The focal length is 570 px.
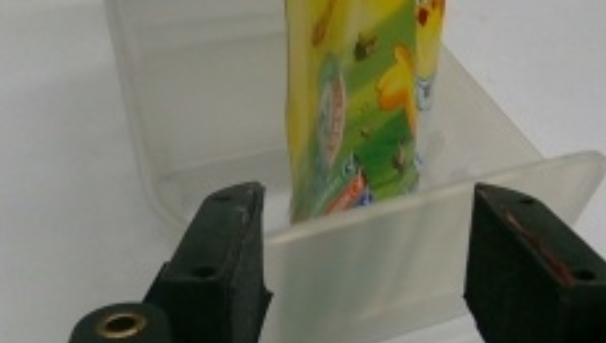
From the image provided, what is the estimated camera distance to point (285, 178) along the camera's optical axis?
26.6 cm

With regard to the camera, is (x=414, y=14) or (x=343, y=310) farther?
(x=414, y=14)

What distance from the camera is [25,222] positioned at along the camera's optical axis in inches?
9.43

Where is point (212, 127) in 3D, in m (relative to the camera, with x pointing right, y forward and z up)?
(-0.042, 0.265, 0.020)

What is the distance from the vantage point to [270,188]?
0.260m

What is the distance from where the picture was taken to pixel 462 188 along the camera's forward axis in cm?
14.3

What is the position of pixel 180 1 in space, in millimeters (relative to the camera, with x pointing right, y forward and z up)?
(-55, 264, 77)

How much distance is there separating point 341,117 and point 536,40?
9.67 inches

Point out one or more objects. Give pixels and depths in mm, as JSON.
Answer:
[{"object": "pouch", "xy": [362, 54], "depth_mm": 183}]

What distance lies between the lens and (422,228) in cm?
14.9

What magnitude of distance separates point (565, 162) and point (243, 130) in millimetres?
152

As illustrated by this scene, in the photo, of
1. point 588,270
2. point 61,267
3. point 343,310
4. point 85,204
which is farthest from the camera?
point 85,204

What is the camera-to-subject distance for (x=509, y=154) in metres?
0.227

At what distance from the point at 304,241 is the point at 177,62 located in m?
0.149

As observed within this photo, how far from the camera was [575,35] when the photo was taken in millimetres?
380

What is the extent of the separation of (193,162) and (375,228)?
0.467 ft

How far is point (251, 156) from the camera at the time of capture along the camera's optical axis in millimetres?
271
